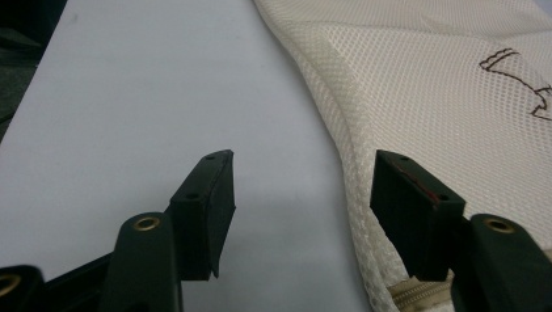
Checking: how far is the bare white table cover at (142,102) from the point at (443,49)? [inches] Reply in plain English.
Approximately 9.2in.

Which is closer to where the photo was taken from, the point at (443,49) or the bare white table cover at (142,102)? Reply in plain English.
Going with the bare white table cover at (142,102).

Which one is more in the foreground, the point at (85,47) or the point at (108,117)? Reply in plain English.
The point at (108,117), by the look of it.

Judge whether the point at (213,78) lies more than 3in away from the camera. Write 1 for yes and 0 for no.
1

